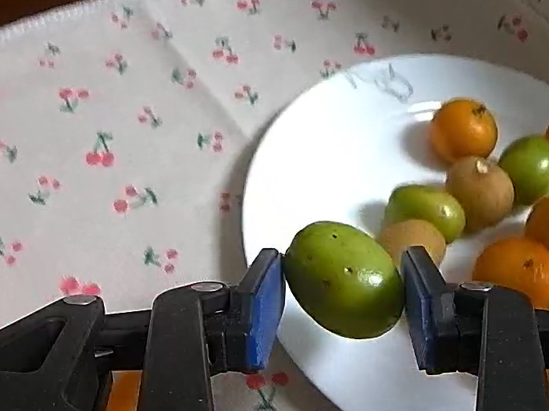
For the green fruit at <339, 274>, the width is 3.5 centimetres.
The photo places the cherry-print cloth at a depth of 23.3 centimetres.
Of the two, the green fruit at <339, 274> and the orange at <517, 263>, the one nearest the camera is the green fruit.
